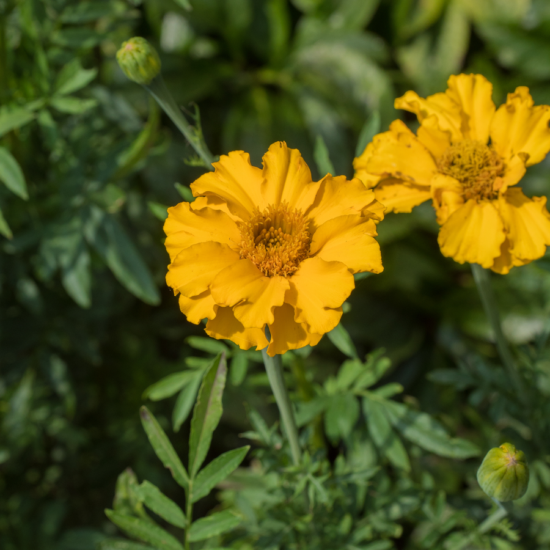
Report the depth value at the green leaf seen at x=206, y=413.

I'd estimate 21.8 centimeters.

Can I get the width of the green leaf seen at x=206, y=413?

It's about 0.7 centimeters across.

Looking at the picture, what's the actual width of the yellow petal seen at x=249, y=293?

Roughly 1.6 centimeters.

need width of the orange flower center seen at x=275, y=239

About 1.7 centimeters across.

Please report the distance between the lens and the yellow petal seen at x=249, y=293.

Somewhere near 19.1 centimeters.

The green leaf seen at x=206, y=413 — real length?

Around 3.2 centimeters, longest side.

